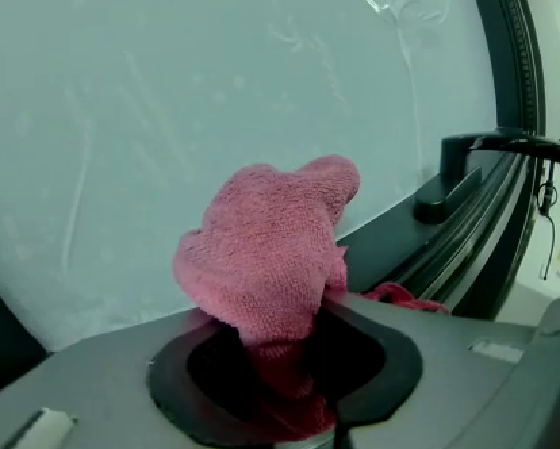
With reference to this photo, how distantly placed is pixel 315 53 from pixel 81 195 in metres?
0.172

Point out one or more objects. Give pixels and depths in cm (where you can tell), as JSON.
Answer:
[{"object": "handle", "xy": [468, 168]}, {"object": "cloth", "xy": [272, 257], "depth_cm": 7.5}]

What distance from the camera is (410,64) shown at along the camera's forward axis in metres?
0.141

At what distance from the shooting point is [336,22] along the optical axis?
0.100 metres

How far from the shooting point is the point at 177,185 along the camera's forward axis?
107 millimetres

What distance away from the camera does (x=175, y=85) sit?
84 mm

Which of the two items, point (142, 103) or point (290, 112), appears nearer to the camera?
point (142, 103)

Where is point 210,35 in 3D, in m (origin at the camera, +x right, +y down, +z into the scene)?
(-0.038, -0.102, 0.078)

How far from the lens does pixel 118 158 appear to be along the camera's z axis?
0.087m

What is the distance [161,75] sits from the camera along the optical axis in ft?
0.258

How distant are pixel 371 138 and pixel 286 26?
0.107 m

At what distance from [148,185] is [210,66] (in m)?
0.076

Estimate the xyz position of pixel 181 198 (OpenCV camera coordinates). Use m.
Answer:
(-0.057, -0.014, 0.110)

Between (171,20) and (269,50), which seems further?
(269,50)

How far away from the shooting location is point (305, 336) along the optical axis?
8.0cm

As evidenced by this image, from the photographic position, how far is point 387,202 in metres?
0.186

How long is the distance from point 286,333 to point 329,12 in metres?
0.192

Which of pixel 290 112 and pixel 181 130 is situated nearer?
pixel 181 130
